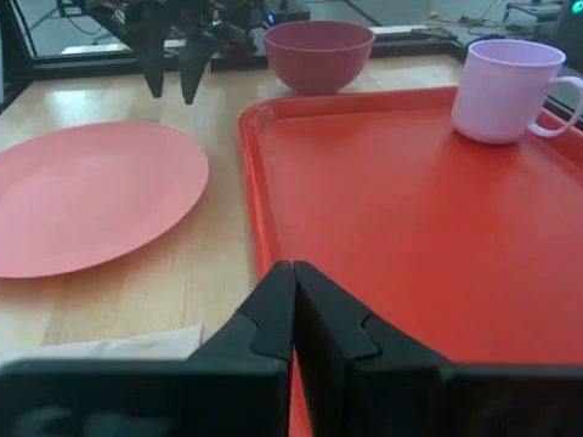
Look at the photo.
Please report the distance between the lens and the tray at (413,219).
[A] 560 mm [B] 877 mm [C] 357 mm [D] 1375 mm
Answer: [C]
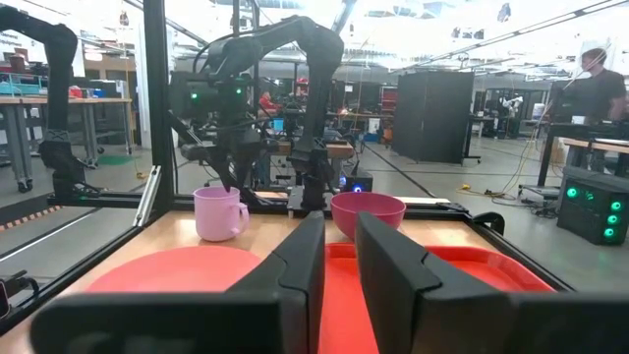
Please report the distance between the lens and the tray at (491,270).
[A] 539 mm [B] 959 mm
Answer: [A]
